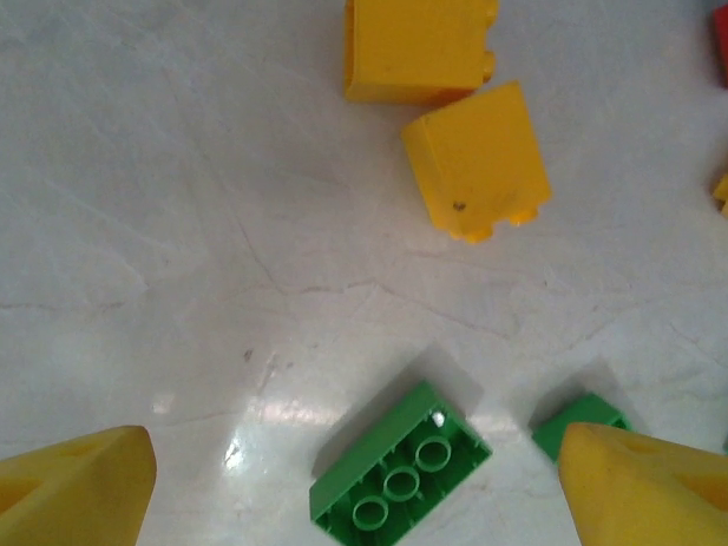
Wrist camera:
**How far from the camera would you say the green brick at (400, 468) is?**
About 16.6 cm.

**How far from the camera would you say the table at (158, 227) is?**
About 16.1 cm.

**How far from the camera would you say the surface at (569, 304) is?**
About 18.7 cm.

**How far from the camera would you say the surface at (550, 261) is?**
About 18.3 cm.

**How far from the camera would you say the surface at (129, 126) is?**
About 15.4 cm.

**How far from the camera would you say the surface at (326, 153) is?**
About 16.4 cm.

